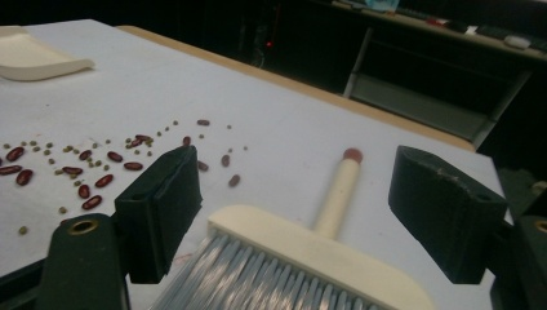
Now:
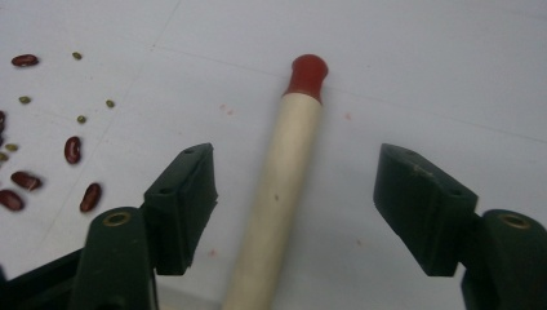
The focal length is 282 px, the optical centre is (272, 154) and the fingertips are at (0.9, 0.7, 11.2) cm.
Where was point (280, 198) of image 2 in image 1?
[343, 192]
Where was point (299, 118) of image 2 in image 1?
[350, 168]
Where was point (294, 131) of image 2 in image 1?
[347, 173]
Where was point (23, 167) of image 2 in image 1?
[200, 160]
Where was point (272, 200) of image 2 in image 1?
[339, 192]
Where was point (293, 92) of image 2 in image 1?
[347, 158]
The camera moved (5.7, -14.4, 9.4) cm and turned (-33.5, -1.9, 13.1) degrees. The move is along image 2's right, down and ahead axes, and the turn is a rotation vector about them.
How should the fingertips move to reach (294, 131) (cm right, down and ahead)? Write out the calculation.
Match in image 1: (347, 173)
Lens distortion: small
Corrected for the turn = (347, 173) rotated by (33.5, 1.9, -13.1) degrees = (352, -30)
Parallax in y = -30 - 131 = -161 px
Pixels from centre = -30 - 154 = -184 px
Depth = (focal length * move down - pixels from centre * move ahead) / parallax = (282 * (-14.4) - (-184) * 9.4) / (-161) = (-4060.8 - (-1729.6)) / (-161) = -2331.2 / (-161) = 14.5 cm
Right of the camera = (x - centre x) * depth / focal length = (294 - 272) * 14.5 / 282 = 1.1 cm
Down from the camera = (y - centre y) * depth / focal length = (131 - 154) * 14.5 / 282 = -1.2 cm
Offset = (right, down, depth) - fingertips = (1.1, -1.2, 14.5) - (0.9, 0.7, 11.2) = (0.2, -1.9, 3.3) cm
Between the fingers? no
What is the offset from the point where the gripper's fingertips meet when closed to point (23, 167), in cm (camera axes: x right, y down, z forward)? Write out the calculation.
Match in image 1: (200, 160)
Lens distortion: small
Corrected for the turn = (200, 160) rotated by (33.5, 1.9, -13.1) degrees = (182, -2)
Parallax in y = -2 - 167 = -169 px
Pixels from centre = -2 - 154 = -156 px
Depth = (focal length * move down - pixels from centre * move ahead) / parallax = (282 * (-14.4) - (-156) * 9.4) / (-169) = (-4060.8 - (-1466.4)) / (-169) = -2594.4 / (-169) = 15.4 cm
Right of the camera ≈ -13.8 cm
Down from the camera ≈ 0.7 cm
Offset = (right, down, depth) - fingertips = (-13.8, 0.7, 15.4) - (0.9, 0.7, 11.2) = (-14.7, 0.0, 4.2) cm
Between the fingers? no
